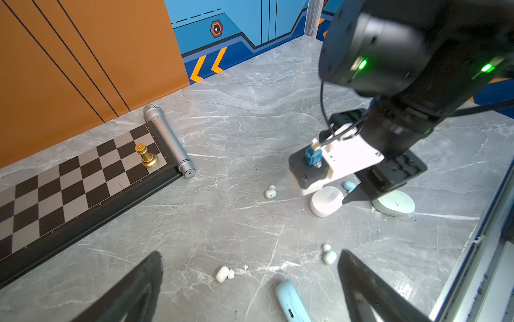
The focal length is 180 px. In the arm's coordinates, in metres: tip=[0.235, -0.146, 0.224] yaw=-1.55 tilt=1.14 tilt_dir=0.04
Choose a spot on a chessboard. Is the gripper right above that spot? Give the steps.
Chessboard: pixel (61, 204)
Going straight down, the gripper lands at: (255, 293)
Offset right in the image: about -0.338 m
Offset up in the image: about 0.124 m
Image right, in the arm's axes = (cos(yaw), sin(yaw)) = (cos(-1.55), sin(-1.55)) = (0.021, -1.000)
Image up, in the arm's axes = (-sin(yaw), cos(yaw)) = (1.000, 0.021)
Move = offset right * image right + offset up * image up = -0.338 * (0.021, -1.000) + 0.124 * (1.000, 0.021) = (0.117, 0.341) m
Goal = tip + move = (0.235, -0.146) + (0.117, 0.341) = (0.352, 0.195) m
Distance to move = sqrt(0.117^2 + 0.341^2) = 0.361 m
Lined up (within 0.02 m)? 0.361 >= 0.02, so no
